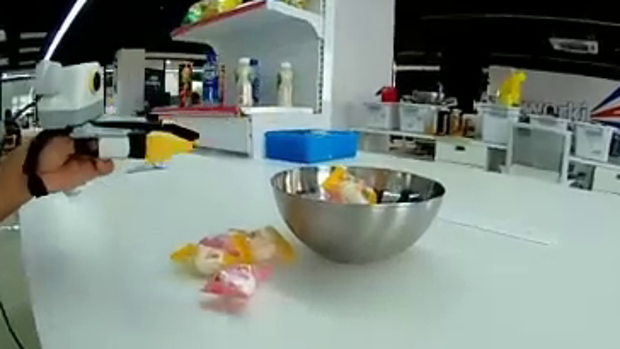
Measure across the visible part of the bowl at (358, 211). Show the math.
True size ≈ 15.8 cm
Opposite edges: (280, 211), (433, 218)
Size in the image = √((433 - 280)² + (218 - 211)²) = 153 px
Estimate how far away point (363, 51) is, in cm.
327.1
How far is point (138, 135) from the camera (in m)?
0.320
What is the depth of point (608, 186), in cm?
174.4
